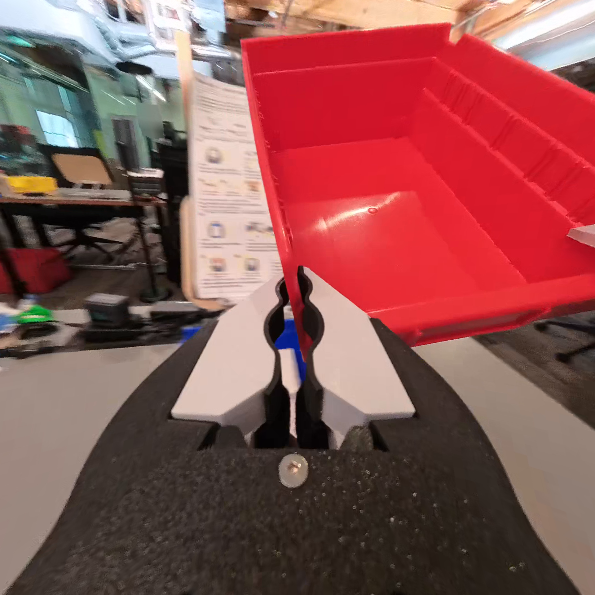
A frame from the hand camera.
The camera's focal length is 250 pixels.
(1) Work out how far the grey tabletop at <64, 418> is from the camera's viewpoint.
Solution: ~38.4 centimetres
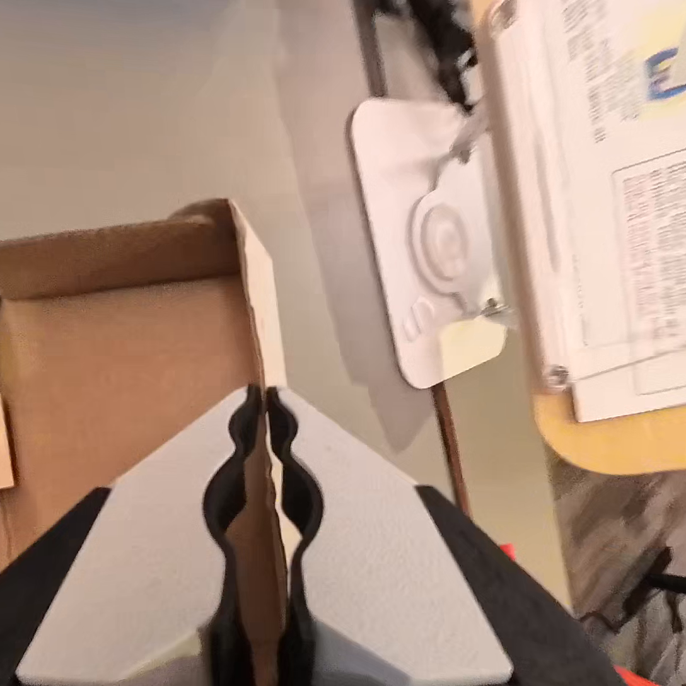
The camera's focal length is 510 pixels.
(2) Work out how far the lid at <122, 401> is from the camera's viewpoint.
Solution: ~17.2 centimetres
